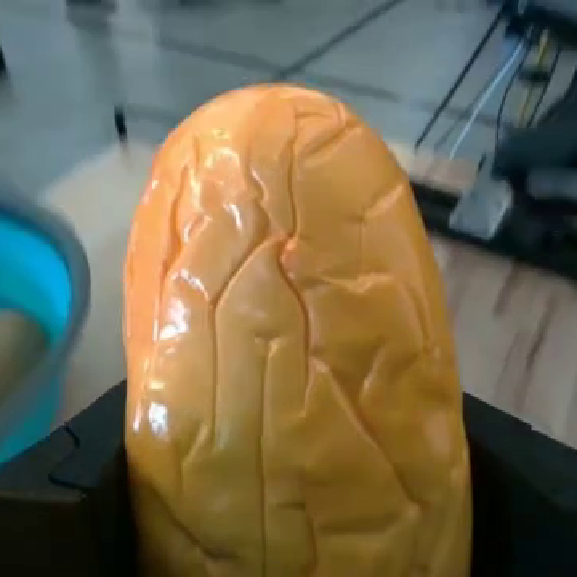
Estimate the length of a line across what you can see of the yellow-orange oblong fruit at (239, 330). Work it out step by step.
True size ≈ 4.6 cm
Edge pixels: (125, 330), (449, 330)
Apparent size = 449 - 125 = 324 px
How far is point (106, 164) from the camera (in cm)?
47.2
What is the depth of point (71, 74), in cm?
299.1
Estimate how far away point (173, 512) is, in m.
0.065
